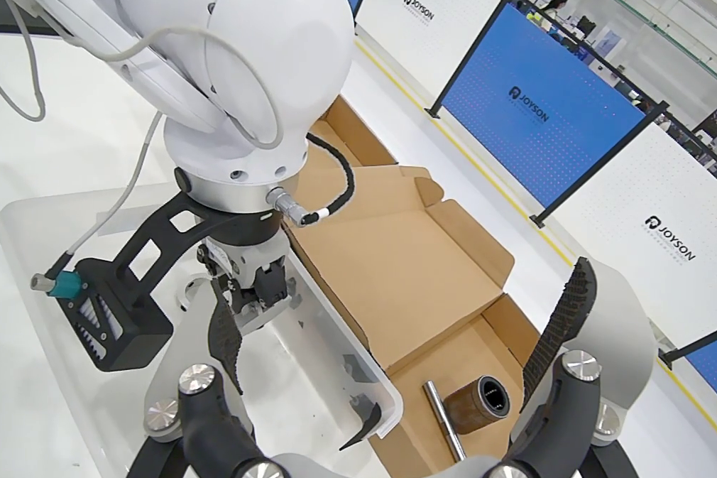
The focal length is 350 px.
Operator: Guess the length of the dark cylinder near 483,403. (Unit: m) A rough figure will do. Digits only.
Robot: 0.07
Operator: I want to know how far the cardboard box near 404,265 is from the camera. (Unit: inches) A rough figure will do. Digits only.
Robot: 19
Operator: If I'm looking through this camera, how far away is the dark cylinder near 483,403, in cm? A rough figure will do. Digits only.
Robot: 38
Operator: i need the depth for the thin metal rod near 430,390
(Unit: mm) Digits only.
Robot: 432
